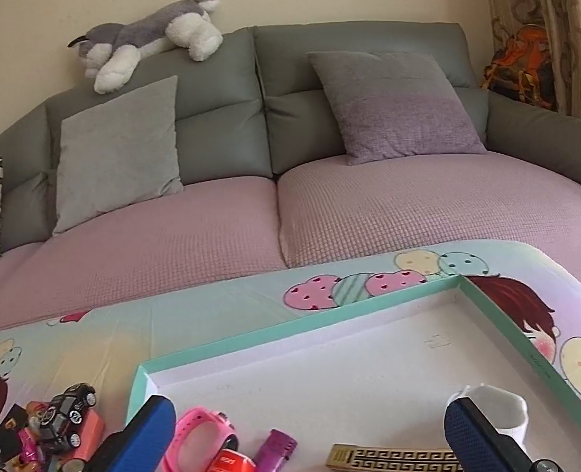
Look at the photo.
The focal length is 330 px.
### From this vantage point, how far off is the surface at (513, 451)? Answer in cm. Say it as you would aloud.
Six centimetres.

### Is the surface at (125, 94) more distant from the camera than 40 centimetres?
Yes.

### The surface at (137, 326) is how far from the camera? Answer in cm. Say it as you would aloud.
Thirty-two centimetres.

### Can you tell how far the surface at (195, 420) is from the camera? Answer in cm. Say it as you would aloud.
Twenty centimetres.

### how far between the surface at (340, 412) and the surface at (137, 326)
Answer in cm. Say it as you would aloud.
Twenty-four centimetres.

### how far the surface at (125, 94) from the surface at (513, 451)
Answer in cm. Say it as you would aloud.
One hundred seven centimetres.

### the depth at the surface at (367, 313)? Answer in cm. Say it as you would aloud.
Twenty-five centimetres.

### What's the camera depth reading for the surface at (340, 412)? Answer in cm. Say it as you would aloud.
Nineteen centimetres.

